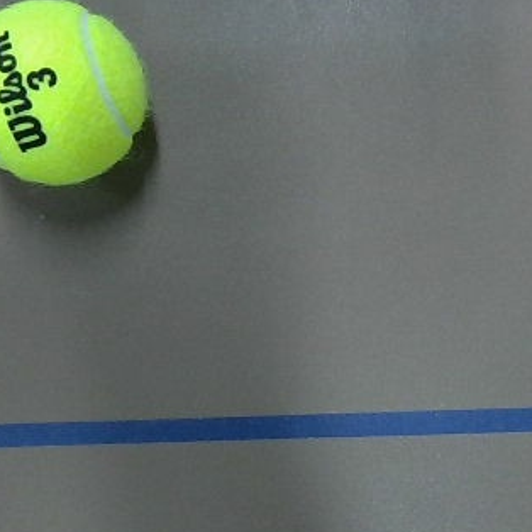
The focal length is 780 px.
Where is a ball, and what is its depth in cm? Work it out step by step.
Pixel: (51, 87)
Endpoints: (7, 170), (91, 13)
Span in the image = √((91 − 7)² + (170 − 13)²) = 178 px
Real span ≈ 6.5 cm
Depth = focal length × real span / span in the image = 780 × 6.5 / 178 = 28.5 cm
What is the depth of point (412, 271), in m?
0.33
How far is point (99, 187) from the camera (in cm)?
33.2
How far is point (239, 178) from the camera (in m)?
0.33
